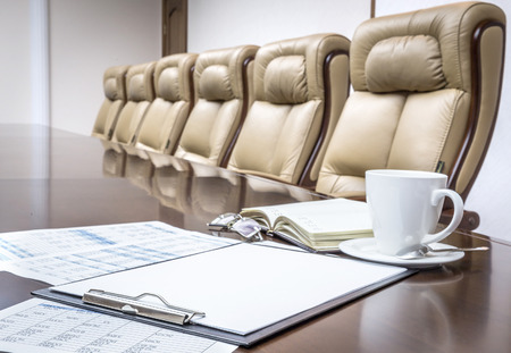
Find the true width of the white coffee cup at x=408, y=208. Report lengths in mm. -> 107 millimetres
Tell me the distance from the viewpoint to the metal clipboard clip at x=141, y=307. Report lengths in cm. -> 78 centimetres
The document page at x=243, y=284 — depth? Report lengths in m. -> 0.87 metres
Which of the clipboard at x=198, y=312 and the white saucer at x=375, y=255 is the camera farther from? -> The white saucer
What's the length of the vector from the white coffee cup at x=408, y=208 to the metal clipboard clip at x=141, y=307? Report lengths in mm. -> 353 millimetres
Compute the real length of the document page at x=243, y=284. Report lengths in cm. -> 36 centimetres
